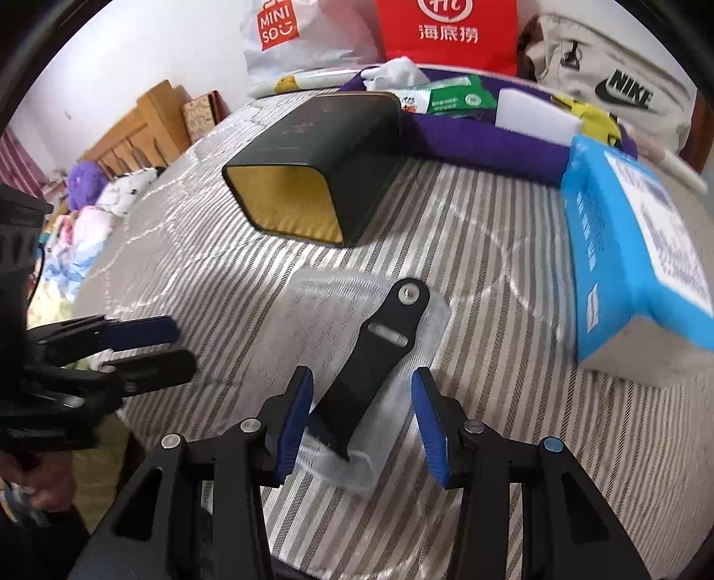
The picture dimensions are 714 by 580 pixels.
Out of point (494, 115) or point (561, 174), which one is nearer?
point (561, 174)

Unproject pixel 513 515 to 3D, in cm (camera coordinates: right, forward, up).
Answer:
(6.9, 8.3, -9.7)

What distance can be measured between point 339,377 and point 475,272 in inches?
3.67

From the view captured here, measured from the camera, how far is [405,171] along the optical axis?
202mm

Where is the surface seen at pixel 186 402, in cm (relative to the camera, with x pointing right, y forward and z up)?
(-10.6, 13.2, -5.9)

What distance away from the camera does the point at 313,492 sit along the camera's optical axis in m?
0.10

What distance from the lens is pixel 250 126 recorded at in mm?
323

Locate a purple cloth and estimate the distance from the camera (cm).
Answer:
[482,138], 16.8 cm

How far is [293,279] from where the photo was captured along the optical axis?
0.532 ft

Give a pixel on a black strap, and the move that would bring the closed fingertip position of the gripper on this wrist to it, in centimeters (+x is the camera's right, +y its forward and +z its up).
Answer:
(370, 362), offset (0.2, 0.1, 0.8)

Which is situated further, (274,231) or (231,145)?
(231,145)

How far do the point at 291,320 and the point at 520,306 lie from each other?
0.13 m

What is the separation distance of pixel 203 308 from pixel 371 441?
13.7 centimetres

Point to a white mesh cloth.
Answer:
[330,312]

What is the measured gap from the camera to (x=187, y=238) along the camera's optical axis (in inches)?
8.14

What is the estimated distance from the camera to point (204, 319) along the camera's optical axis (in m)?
0.16

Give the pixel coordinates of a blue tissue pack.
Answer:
(633,249)

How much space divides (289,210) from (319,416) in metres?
0.12

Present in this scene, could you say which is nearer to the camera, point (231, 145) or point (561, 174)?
point (561, 174)

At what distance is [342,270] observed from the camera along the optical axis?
6.31 inches

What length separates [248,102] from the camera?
40.4 centimetres
